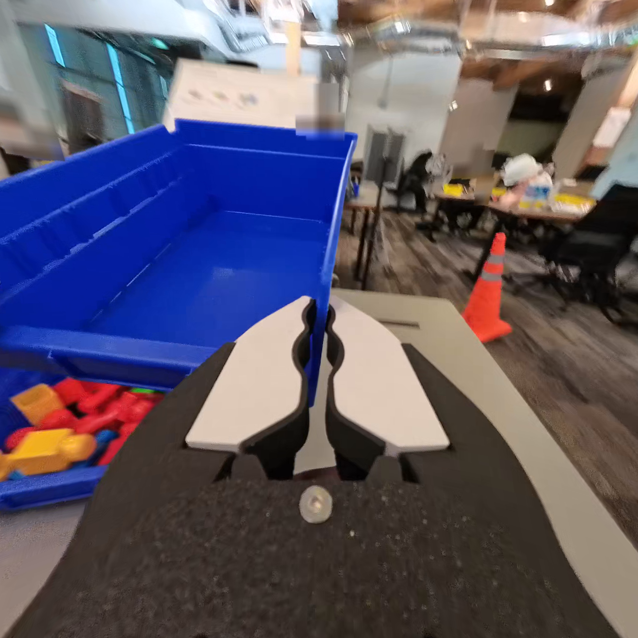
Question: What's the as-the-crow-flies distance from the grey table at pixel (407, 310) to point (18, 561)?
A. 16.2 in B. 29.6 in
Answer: B.

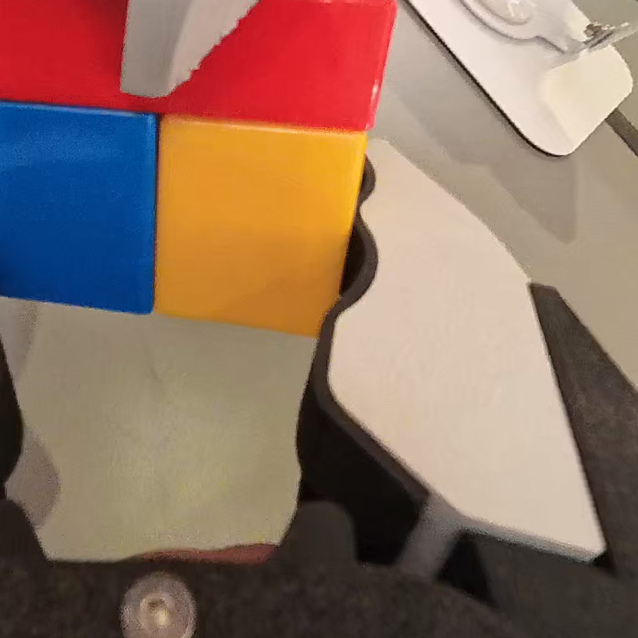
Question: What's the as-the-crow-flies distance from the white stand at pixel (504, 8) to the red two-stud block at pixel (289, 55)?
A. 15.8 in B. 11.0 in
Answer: A.

